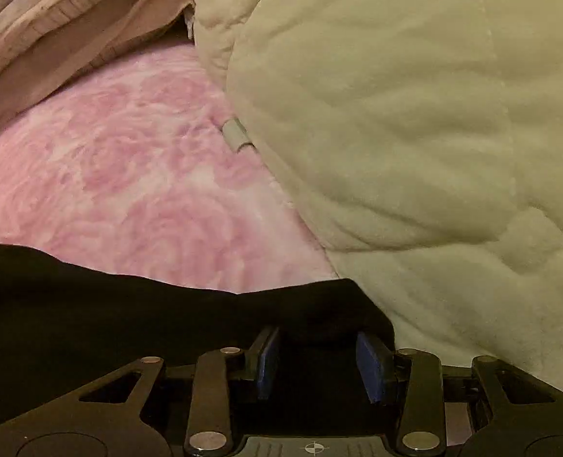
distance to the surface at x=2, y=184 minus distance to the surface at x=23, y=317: 21.0 centimeters
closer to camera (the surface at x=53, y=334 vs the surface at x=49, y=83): the surface at x=53, y=334
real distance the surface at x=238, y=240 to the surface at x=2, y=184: 36.9 centimeters
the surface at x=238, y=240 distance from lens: 21.9 centimeters
